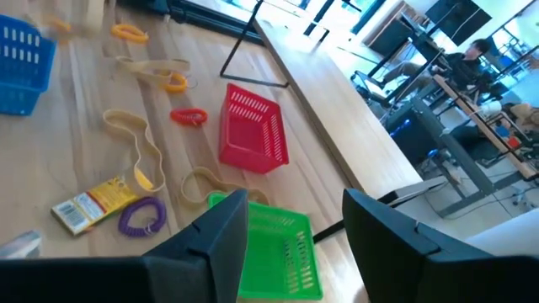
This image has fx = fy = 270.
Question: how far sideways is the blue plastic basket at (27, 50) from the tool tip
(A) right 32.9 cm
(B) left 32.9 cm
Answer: (B)

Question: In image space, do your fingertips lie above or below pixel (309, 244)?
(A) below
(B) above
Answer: (B)

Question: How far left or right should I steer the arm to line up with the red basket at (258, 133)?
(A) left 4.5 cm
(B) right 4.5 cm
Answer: (A)

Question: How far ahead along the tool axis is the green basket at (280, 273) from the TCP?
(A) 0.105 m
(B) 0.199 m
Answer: (B)

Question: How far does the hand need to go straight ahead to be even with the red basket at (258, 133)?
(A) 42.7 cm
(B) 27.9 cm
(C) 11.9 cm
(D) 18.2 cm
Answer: (A)

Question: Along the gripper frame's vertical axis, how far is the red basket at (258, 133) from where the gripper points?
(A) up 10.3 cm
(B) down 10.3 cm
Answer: (B)

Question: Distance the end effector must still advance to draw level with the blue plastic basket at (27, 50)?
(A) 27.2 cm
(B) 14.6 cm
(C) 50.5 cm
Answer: (A)

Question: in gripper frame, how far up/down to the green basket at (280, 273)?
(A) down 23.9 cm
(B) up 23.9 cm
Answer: (A)

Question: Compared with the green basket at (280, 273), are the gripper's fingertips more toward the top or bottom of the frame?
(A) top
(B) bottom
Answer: (A)

